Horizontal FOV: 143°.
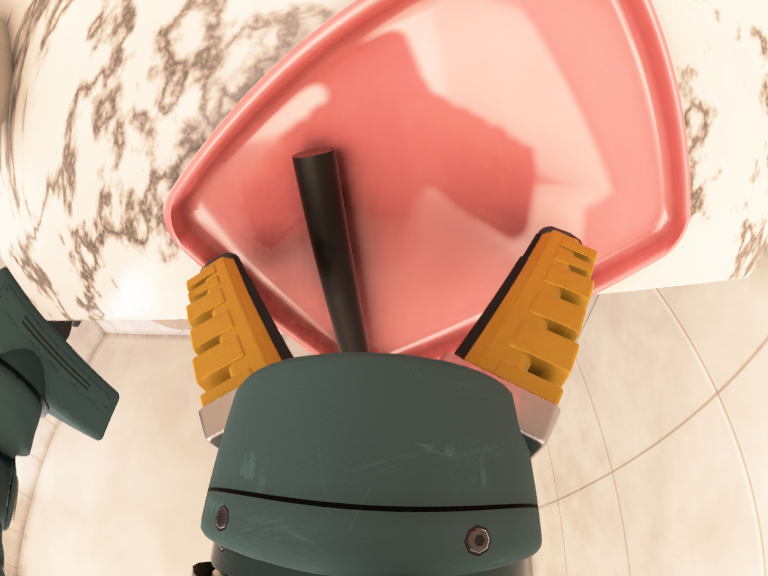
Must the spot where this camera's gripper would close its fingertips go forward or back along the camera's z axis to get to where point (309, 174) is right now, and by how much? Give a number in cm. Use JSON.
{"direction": "back", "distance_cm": 2.2}

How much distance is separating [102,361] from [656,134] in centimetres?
267.7

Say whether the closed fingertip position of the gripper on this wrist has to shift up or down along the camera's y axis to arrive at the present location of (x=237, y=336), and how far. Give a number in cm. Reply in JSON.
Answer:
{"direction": "down", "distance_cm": 2.1}

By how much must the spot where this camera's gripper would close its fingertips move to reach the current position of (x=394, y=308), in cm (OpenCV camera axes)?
(0.5, 1.9, 4.3)

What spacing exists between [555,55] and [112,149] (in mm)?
199

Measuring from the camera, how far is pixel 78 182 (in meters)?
0.11

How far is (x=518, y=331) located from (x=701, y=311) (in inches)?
15.49

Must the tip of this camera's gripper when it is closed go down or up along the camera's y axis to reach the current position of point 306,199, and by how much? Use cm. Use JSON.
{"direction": "up", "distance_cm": 2.3}

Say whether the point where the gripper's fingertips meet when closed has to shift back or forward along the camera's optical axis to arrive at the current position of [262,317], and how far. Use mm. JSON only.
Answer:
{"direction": "back", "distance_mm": 34}

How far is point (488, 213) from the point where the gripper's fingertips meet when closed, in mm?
50

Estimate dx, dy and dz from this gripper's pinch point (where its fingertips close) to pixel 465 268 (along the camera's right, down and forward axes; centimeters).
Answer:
(3.8, -0.2, 2.4)

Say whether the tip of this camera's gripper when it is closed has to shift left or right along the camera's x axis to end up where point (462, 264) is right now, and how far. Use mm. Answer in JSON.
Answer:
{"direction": "right", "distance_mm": 36}

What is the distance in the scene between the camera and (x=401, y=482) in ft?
0.10

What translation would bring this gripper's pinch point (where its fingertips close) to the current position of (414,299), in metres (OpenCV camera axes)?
(0.015, 0.014, 0.038)

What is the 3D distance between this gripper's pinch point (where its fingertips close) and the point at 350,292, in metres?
0.02

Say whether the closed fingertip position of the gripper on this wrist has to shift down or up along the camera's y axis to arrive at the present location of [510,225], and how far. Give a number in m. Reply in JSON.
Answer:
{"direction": "up", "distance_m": 0.020}

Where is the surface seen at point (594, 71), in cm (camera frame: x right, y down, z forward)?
(7.8, -8.1, 7.5)

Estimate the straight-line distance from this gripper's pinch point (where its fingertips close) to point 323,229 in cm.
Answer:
2.8

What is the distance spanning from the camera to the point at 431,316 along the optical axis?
16.5 centimetres

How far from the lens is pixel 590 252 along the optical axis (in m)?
0.09
